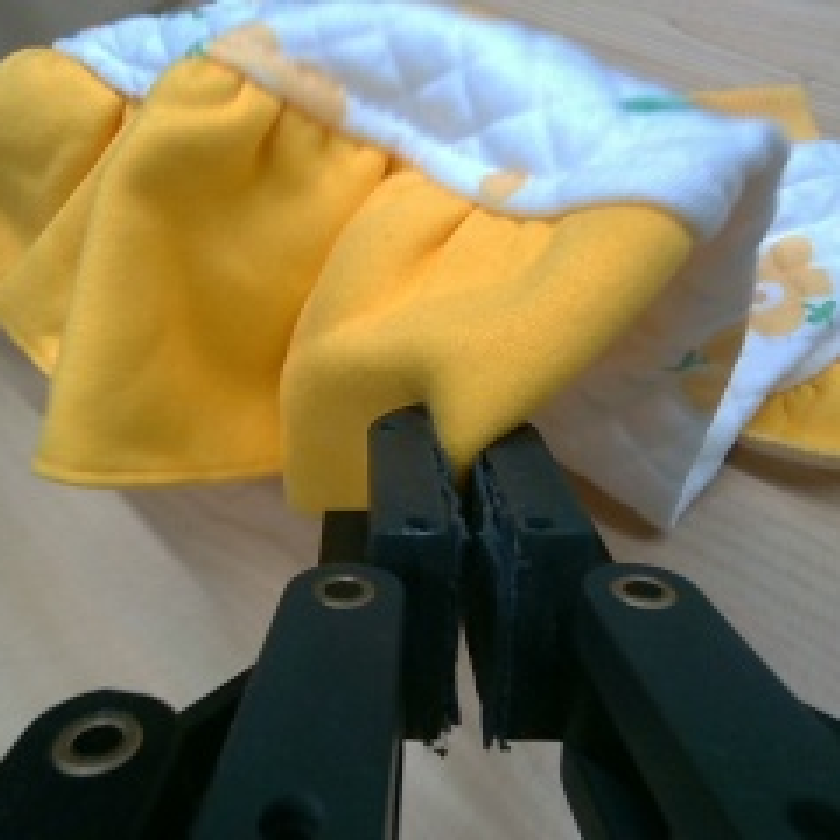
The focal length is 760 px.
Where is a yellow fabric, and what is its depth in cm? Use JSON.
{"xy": [215, 253], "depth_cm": 14.8}
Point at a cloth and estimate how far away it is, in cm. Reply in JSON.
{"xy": [341, 211], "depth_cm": 14.7}
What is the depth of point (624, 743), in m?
0.063
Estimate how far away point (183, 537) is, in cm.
18.5
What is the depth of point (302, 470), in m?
0.132
